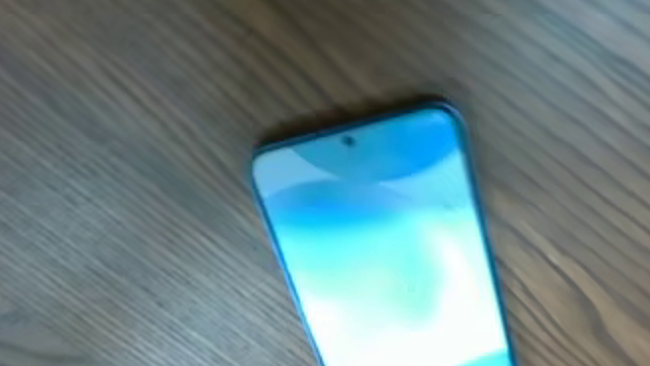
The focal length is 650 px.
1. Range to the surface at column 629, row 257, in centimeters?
23.2 centimeters
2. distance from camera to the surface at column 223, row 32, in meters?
0.221 meters
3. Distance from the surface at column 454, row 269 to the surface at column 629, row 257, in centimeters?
6.7 centimeters
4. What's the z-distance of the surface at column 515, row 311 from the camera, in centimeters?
24.4 centimeters
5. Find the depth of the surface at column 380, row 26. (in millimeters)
215 millimeters
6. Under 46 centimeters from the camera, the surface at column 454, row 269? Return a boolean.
true
